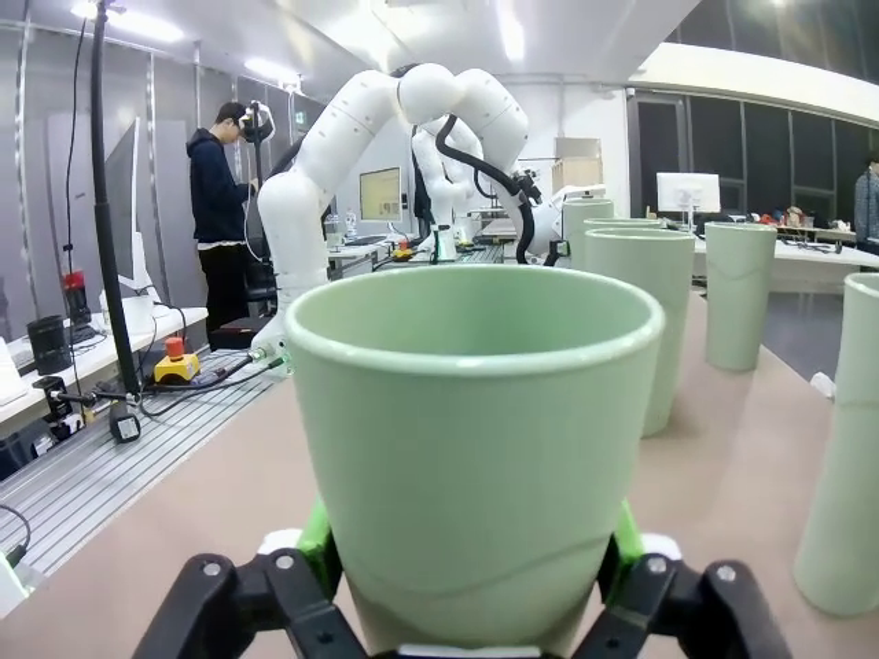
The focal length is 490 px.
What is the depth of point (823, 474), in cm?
18.7
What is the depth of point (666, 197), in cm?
412.5
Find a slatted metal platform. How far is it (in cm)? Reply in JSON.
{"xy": [72, 490], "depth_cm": 56.9}
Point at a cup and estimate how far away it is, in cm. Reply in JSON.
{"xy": [474, 511], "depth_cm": 7.2}
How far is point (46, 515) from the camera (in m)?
0.51
